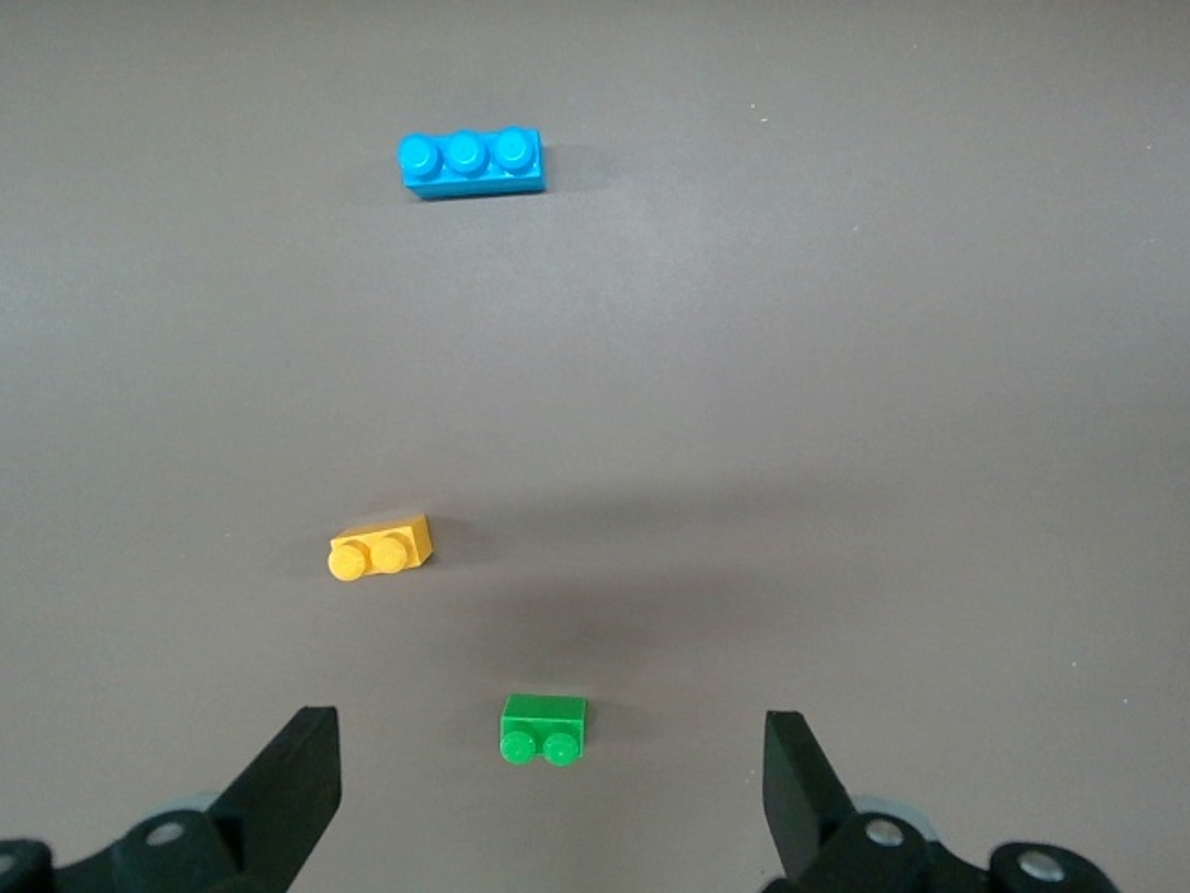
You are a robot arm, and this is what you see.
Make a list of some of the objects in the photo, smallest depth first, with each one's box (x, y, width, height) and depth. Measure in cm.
- blue toy brick: [396, 127, 151, 72]; 48.0 cm
- yellow toy brick: [327, 515, 106, 67]; 51.5 cm
- green toy brick: [500, 694, 88, 72]; 54.1 cm

